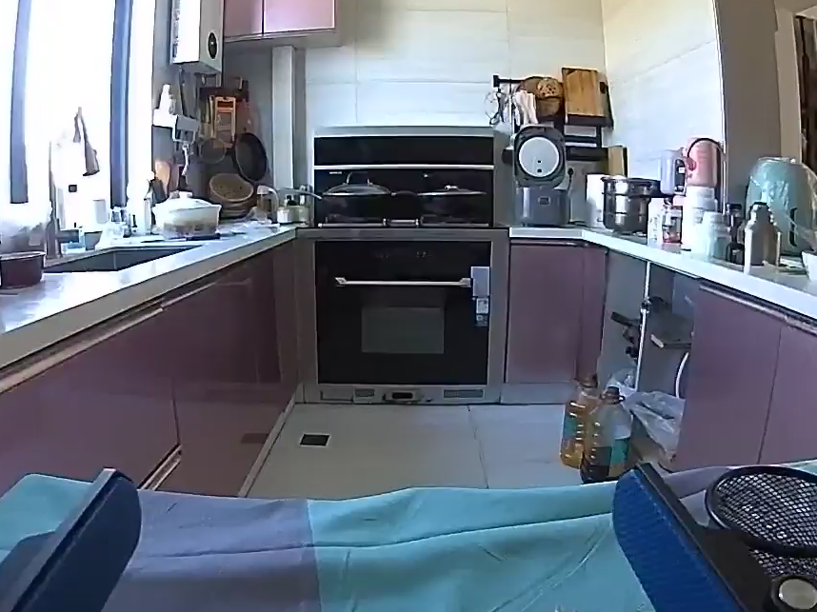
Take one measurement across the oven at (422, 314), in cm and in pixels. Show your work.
Physical size: about 88.5 cm
Edge pixels: (301, 312), (505, 316)
Size in the image = sqrt((505 - 301)^2 + (316 - 312)^2) = 204 px
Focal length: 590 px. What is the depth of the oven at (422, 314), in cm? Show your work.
Depth = focal length * physical size / size in the image = 590 * 88.5 / 204 = 256.0 cm
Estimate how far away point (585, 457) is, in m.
1.87
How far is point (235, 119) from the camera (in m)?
2.79
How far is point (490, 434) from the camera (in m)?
2.28
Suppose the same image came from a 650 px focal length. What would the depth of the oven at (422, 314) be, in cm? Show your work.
Depth = focal length * physical size / size in the image = 650 * 88.5 / 204 = 282.0 cm
